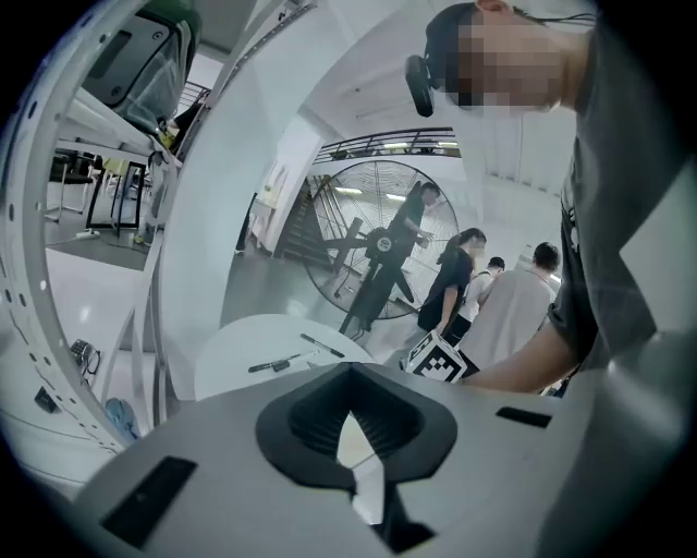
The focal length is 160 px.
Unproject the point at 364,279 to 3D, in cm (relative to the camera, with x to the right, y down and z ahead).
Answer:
(8.1, 0.8, 82.6)

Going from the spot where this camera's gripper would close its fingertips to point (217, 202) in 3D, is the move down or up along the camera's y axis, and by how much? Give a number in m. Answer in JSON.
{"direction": "up", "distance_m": 0.265}

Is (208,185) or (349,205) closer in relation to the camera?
(208,185)

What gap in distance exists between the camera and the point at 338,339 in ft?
1.819

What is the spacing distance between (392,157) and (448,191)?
1.282 m

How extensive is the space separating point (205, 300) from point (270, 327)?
262 mm

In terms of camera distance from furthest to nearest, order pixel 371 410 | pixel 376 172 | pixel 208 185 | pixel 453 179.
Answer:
pixel 453 179
pixel 376 172
pixel 208 185
pixel 371 410

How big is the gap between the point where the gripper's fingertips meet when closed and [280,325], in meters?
0.441

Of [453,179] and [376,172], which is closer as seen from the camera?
[376,172]

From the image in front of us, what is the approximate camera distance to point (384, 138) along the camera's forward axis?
3187mm

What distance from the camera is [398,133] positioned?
114.60 inches

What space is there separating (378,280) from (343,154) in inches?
190.79

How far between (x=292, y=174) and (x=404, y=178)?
7.582 feet

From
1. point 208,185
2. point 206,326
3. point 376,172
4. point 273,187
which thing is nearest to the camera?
point 208,185

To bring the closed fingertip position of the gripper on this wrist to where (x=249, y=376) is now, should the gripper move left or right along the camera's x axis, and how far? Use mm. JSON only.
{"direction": "left", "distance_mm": 209}

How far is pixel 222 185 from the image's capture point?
1.143ft

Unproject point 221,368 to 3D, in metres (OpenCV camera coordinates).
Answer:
(-0.253, 0.182, 0.253)

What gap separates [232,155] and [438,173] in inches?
114.46

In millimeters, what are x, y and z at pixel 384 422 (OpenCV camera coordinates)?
(20, 77, 69)

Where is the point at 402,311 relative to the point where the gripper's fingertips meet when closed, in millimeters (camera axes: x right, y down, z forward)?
(282, 125, 734)

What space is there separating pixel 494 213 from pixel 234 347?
3.718 m

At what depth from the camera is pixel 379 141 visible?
3.299 m

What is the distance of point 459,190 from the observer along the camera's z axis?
2.223 metres

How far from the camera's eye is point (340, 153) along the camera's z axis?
13.601 feet

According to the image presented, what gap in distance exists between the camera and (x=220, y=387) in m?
0.218

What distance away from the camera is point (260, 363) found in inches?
12.53
